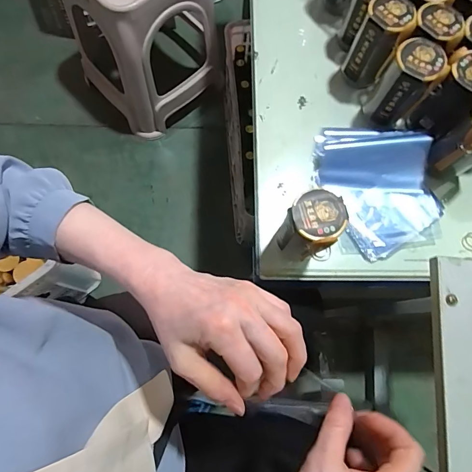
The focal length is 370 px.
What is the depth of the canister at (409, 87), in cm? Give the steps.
Edges: (437, 44), (369, 121)
Real span: about 15.5 cm
Span in pixels = sqrt((437 - 369)^2 + (121 - 44)^2) = 103 px
Depth = focal length * real span / span in pixels = 370 * 15.5 / 103 = 55.7 cm
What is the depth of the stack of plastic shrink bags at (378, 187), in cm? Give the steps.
Edges: (376, 130), (376, 261)
Real span: about 20.1 cm
Span in pixels = 261 - 130 = 131 px
Depth = focal length * real span / span in pixels = 370 * 20.1 / 131 = 56.8 cm
